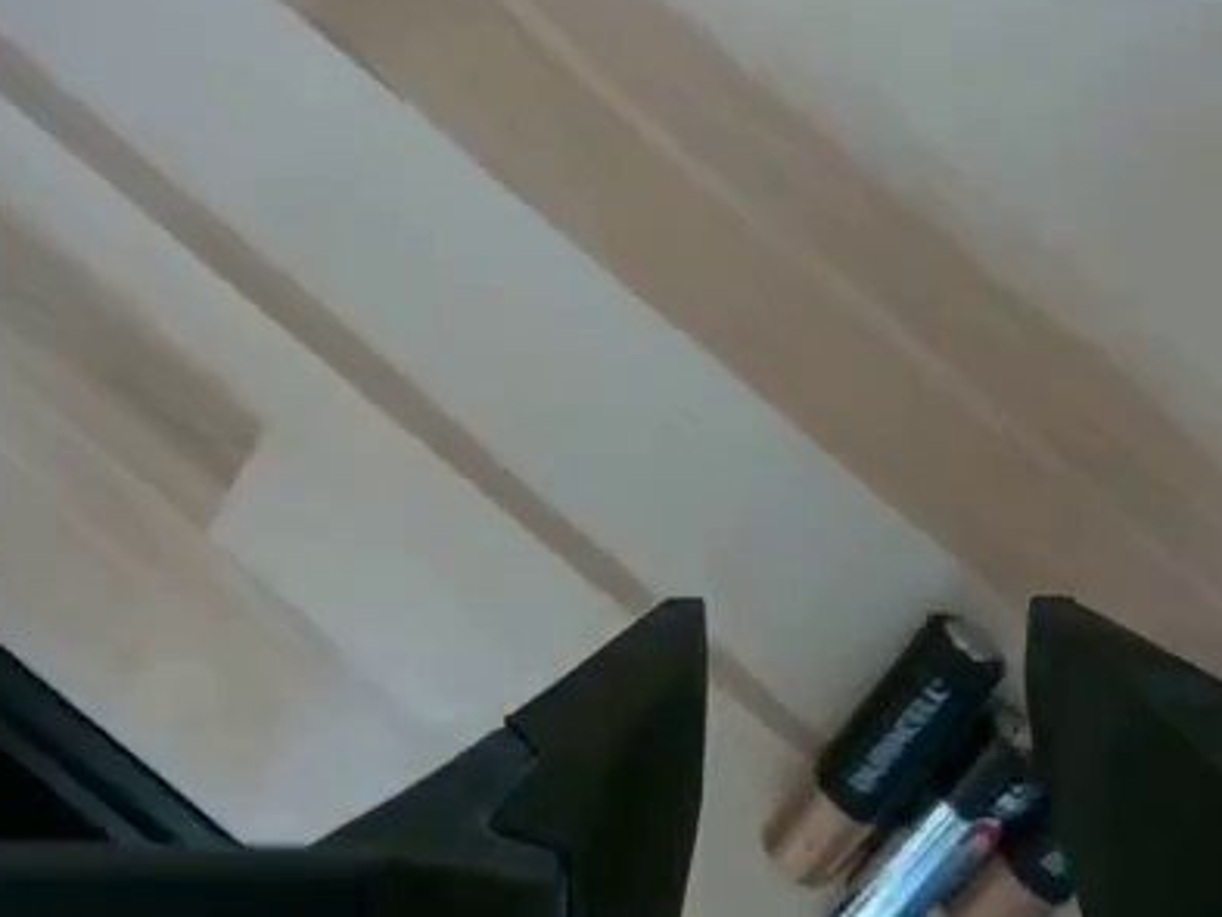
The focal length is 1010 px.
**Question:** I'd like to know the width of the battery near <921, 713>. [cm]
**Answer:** 1.6 cm.

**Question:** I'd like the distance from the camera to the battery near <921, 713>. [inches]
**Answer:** 6.2 in.

